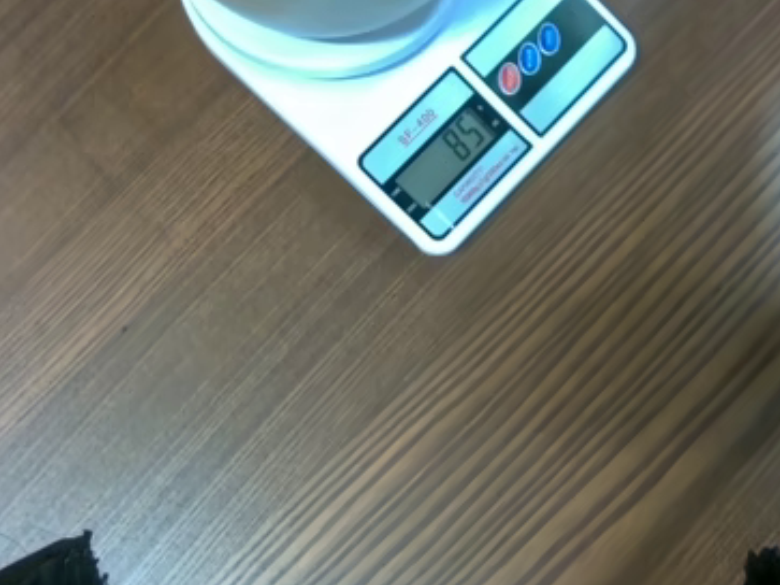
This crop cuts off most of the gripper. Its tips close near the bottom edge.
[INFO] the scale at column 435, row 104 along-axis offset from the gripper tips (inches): 11
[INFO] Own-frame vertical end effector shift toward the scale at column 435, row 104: up
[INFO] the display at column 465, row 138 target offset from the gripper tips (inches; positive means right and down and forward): 0, 0, 11
